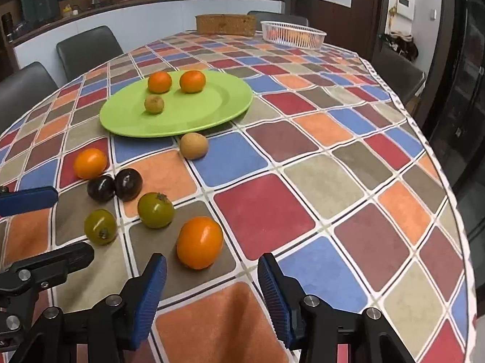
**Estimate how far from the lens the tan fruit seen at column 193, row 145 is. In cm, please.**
20.3 cm from the camera.

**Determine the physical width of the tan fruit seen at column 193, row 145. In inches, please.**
1.1 in

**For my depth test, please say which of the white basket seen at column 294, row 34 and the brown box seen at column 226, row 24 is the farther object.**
Looks like the brown box.

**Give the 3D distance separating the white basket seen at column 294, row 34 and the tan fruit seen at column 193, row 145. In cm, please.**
It comes to 69.7 cm.

